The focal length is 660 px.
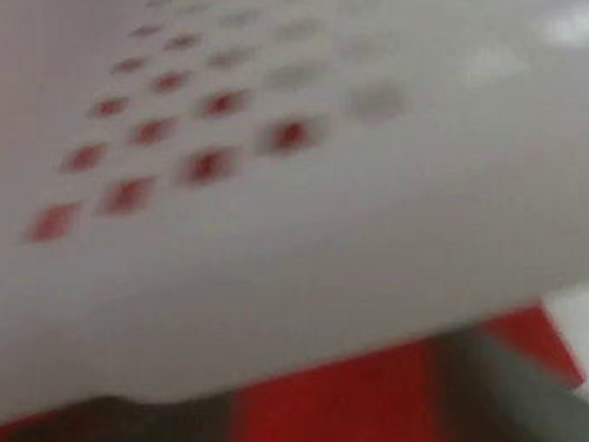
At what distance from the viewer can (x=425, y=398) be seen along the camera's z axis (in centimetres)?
19.0

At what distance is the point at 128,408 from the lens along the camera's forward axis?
95 mm

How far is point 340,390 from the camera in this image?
197 millimetres

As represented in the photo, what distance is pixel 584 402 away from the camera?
86 mm

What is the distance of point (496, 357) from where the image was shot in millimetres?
112

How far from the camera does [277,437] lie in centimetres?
20.8

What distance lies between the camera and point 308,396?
20.0 centimetres

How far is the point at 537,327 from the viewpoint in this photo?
0.183 metres
